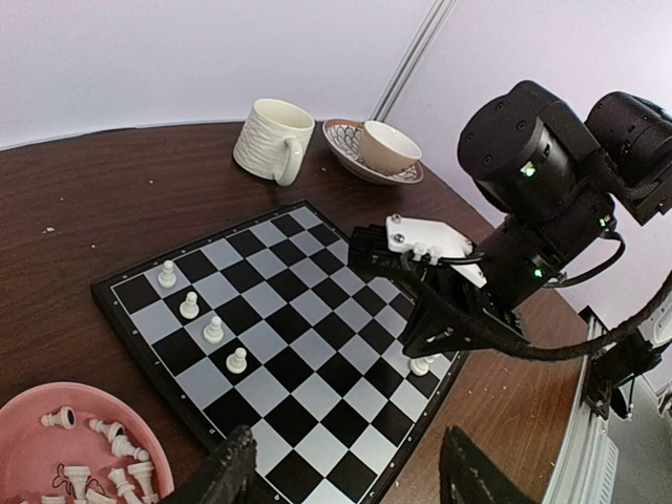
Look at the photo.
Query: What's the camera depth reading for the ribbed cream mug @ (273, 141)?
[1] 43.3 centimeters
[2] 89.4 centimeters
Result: [1] 43.3 centimeters
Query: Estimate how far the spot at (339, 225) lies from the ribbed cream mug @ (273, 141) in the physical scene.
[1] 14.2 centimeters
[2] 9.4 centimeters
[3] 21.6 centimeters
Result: [1] 14.2 centimeters
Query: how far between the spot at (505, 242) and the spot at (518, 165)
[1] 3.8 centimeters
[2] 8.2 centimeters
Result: [2] 8.2 centimeters
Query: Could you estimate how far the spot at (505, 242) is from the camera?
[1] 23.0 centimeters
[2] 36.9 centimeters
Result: [1] 23.0 centimeters
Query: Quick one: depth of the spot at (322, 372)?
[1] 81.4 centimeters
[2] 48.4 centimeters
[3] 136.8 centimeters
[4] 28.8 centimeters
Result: [4] 28.8 centimeters
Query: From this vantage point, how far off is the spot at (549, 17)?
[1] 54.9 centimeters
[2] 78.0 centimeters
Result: [1] 54.9 centimeters
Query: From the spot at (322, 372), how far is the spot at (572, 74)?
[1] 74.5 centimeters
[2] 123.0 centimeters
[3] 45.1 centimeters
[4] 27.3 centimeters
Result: [1] 74.5 centimeters
